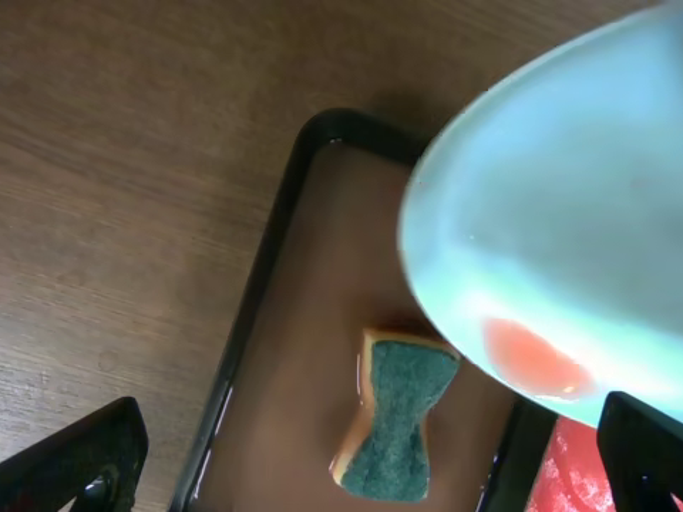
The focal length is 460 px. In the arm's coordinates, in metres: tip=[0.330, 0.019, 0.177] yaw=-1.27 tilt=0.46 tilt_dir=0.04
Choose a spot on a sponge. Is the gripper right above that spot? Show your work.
Sponge: pixel (396, 418)
Going straight down, the gripper lands at: (335, 310)
Gap right in the picture ≈ 0.033 m
Gap up in the picture ≈ -0.058 m
Picture right, in the arm's axes = (cos(yaw), sin(yaw)) = (cos(-1.27), sin(-1.27)) = (0.296, -0.955)
Picture up, in the arm's axes = (-sin(yaw), cos(yaw)) = (0.955, 0.296)
Move = gap right × picture right + gap up × picture up = 0.033 × (0.296, -0.955) + (-0.058) × (0.955, 0.296) = (-0.046, -0.049) m
Goal = tip + move = (0.330, 0.019) + (-0.046, -0.049) = (0.284, -0.030) m
Length of the move = √((-0.046)² + (-0.049)²) = 0.067 m
Lined up (within 0.02 m)? 0.067 ≥ 0.02, so no
